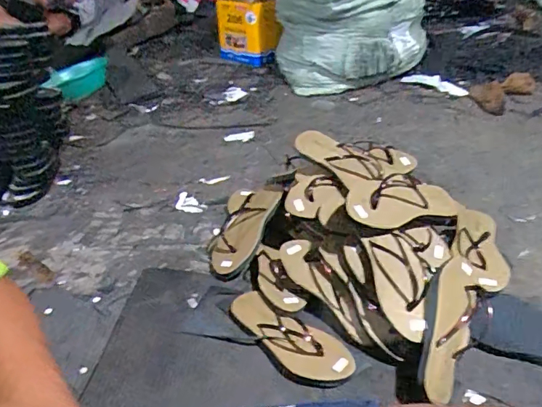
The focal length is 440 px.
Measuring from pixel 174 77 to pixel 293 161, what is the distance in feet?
2.906

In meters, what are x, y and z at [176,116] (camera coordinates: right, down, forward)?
(-0.314, -0.287, 1.461)

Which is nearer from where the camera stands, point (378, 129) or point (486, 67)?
point (378, 129)

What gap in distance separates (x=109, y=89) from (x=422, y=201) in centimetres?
138.8

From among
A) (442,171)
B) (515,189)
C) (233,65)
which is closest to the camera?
(515,189)

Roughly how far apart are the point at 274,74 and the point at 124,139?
0.602 m

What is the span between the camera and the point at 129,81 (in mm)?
1747

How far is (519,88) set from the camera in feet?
5.166

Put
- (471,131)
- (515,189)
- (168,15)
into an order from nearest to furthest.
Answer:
1. (515,189)
2. (471,131)
3. (168,15)

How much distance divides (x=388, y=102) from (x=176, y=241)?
96.9 centimetres

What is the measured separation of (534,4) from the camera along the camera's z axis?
2.177 metres

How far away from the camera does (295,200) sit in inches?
33.36

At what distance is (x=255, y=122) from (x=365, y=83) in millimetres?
428

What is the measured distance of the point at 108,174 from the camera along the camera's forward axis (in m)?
1.262

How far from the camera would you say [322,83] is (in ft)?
5.098

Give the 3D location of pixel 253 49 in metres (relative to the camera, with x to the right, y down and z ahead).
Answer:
(-0.066, -0.593, 1.694)

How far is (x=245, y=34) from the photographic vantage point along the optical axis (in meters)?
1.681

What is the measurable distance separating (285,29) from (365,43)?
299mm

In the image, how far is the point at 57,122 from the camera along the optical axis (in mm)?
1178

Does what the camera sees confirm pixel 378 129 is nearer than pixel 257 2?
Yes

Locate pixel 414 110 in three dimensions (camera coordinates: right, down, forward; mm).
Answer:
(496, -320, 1526)

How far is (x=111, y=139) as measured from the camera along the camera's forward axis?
1.403m
